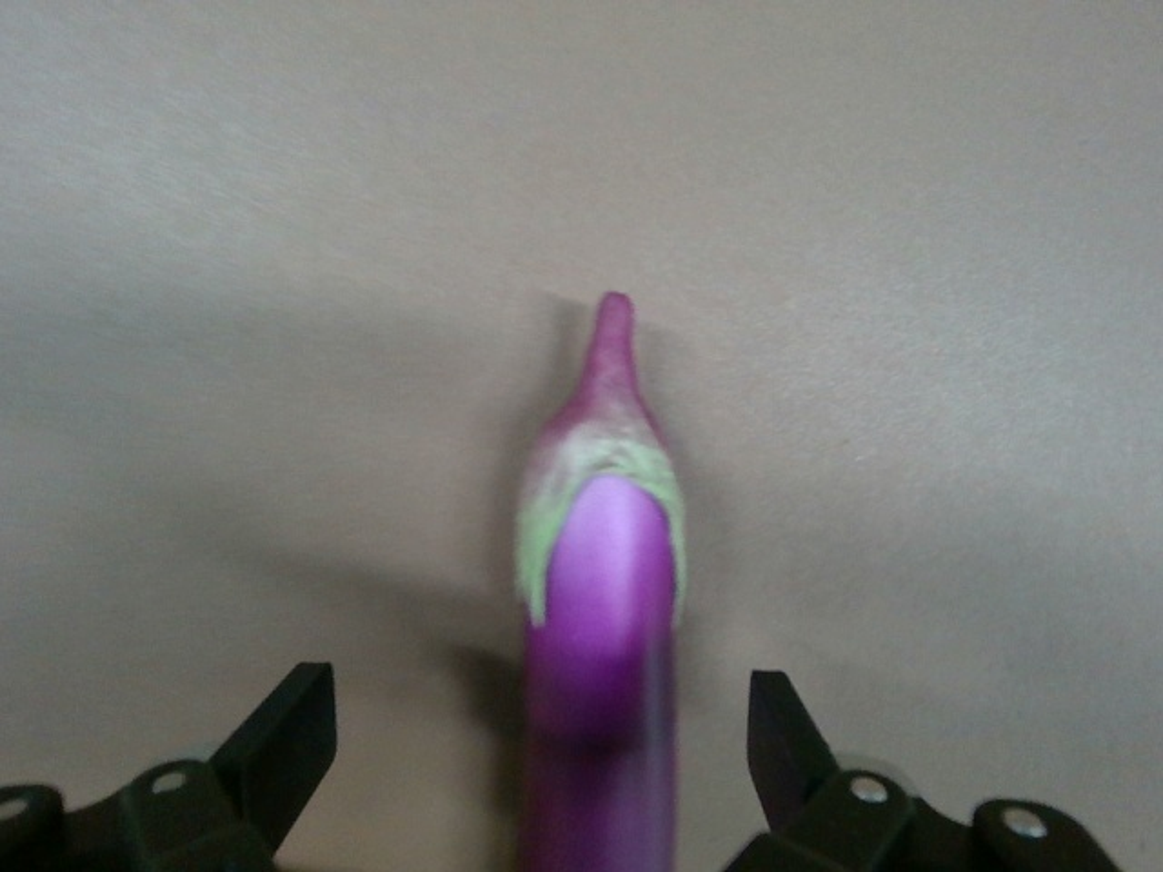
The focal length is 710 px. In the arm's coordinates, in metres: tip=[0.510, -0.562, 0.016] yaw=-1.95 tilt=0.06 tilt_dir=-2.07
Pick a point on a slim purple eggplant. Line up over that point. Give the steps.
Slim purple eggplant: at (600, 620)
Where the gripper would land: (543, 709)
Error right in the image ≈ 0.012 m
Error up in the image ≈ 0.025 m
Image right, in the arm's axes = (cos(yaw), sin(yaw)) = (cos(-1.95), sin(-1.95)) = (-0.370, -0.929)
Image up, in the arm's axes = (-sin(yaw), cos(yaw)) = (0.929, -0.370)
Move = error right × image right + error up × image up = 0.012 × (-0.370, -0.929) + 0.025 × (0.929, -0.370) = (0.019, -0.020) m
New position = tip + move = (0.510, -0.562) + (0.019, -0.020) = (0.529, -0.582) m
Distance to move = √(0.019² + (-0.020)²) = 0.028 m
Lined up already (within 0.02 m)? 0.028 ≥ 0.02, so no
